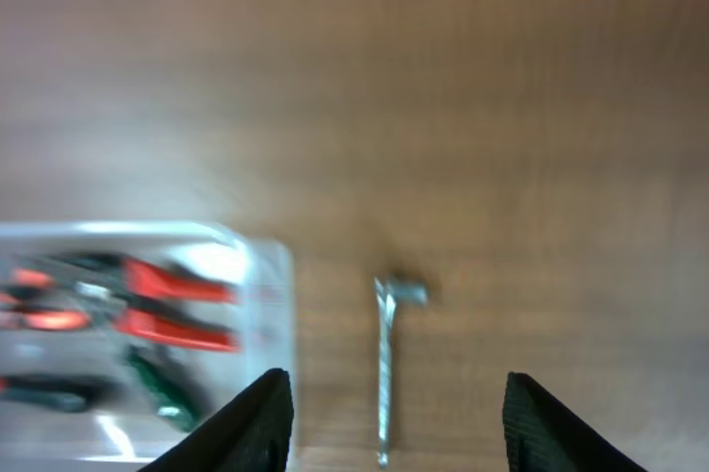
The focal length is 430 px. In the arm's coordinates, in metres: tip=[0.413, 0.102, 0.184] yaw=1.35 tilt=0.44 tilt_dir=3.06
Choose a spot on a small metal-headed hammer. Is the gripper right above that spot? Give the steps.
Small metal-headed hammer: pixel (395, 290)
Spot straight below the gripper: (416, 288)
Gap right in the image ≈ -0.014 m
Gap up in the image ≈ -0.002 m
Image right, in the arm's axes = (cos(yaw), sin(yaw)) = (cos(1.35), sin(1.35)) = (0.219, 0.976)
Image up, in the arm's axes = (-sin(yaw), cos(yaw)) = (-0.976, 0.219)
Move = gap right * image right + gap up * image up = -0.014 * (0.219, 0.976) + (-0.002) * (-0.976, 0.219) = (-0.001, -0.014) m
Goal = tip + move = (0.413, 0.102) + (-0.001, -0.014) = (0.412, 0.088) m
Distance to move = sqrt((-0.001)^2 + (-0.014)^2) = 0.014 m
Lined up (within 0.02 m)? 0.014 < 0.02, so yes
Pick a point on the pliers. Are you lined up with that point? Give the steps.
Pliers: pixel (121, 287)
Spot straight below the gripper: (416, 288)
Gap right in the image ≈ -0.197 m
Gap up in the image ≈ -0.001 m
Image right, in the arm's axes = (cos(yaw), sin(yaw)) = (cos(1.35), sin(1.35)) = (0.219, 0.976)
Image up, in the arm's axes = (-sin(yaw), cos(yaw)) = (-0.976, 0.219)
Move = gap right * image right + gap up * image up = -0.197 * (0.219, 0.976) + (-0.001) * (-0.976, 0.219) = (-0.042, -0.192) m
Goal = tip + move = (0.413, 0.102) + (-0.042, -0.192) = (0.371, -0.090) m
Distance to move = sqrt((-0.042)^2 + (-0.192)^2) = 0.197 m
Lined up (within 0.02 m)? 0.197 >= 0.02, so no
